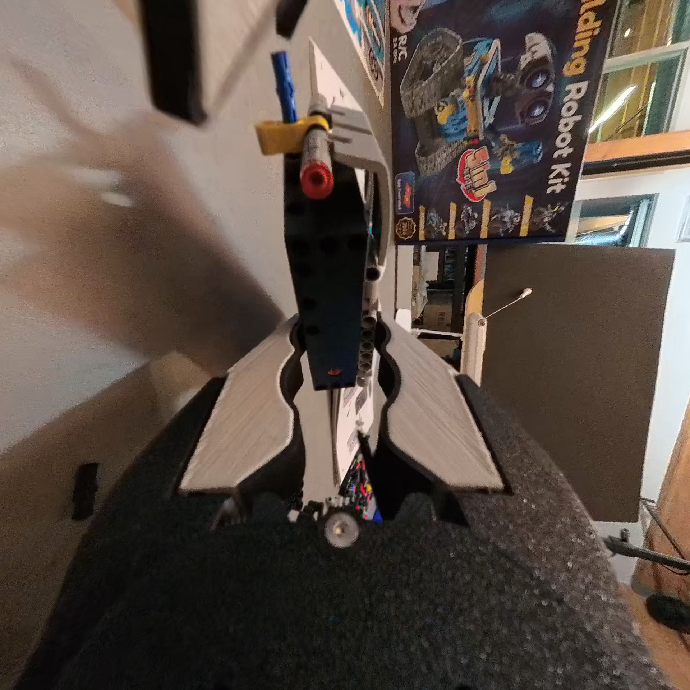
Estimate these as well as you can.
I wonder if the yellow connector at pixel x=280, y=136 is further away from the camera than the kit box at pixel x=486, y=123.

no

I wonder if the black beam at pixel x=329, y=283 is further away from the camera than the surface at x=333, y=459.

no

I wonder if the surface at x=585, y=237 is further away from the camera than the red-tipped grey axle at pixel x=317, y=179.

yes

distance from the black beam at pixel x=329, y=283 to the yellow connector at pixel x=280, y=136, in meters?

0.045

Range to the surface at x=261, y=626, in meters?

0.041

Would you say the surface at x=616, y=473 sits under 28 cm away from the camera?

no

